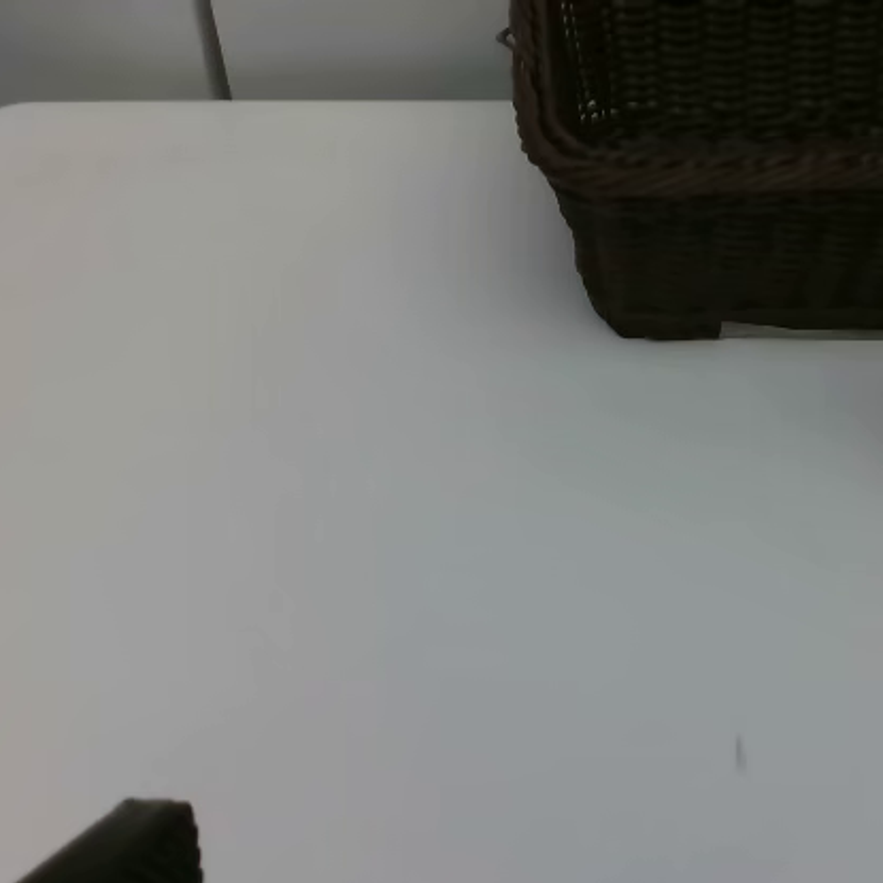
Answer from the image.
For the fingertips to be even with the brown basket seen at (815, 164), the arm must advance 36.5 centimeters.
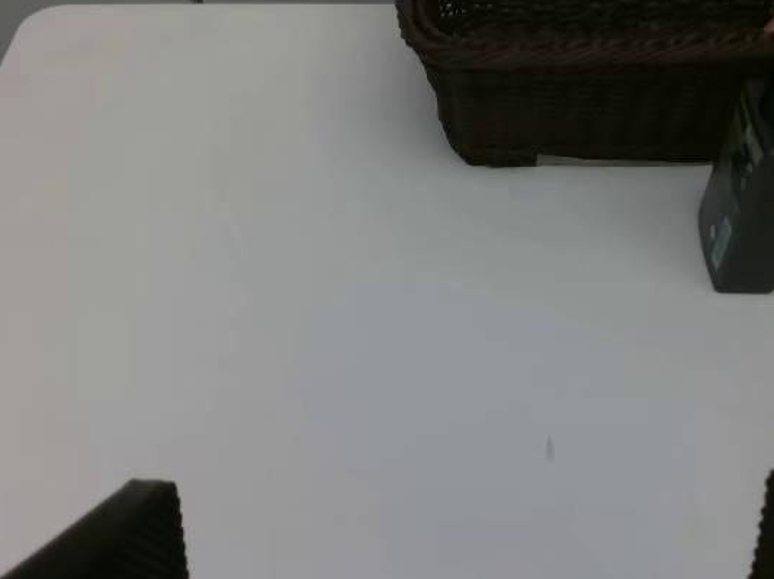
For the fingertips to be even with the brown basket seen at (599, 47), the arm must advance 36.5 centimeters.
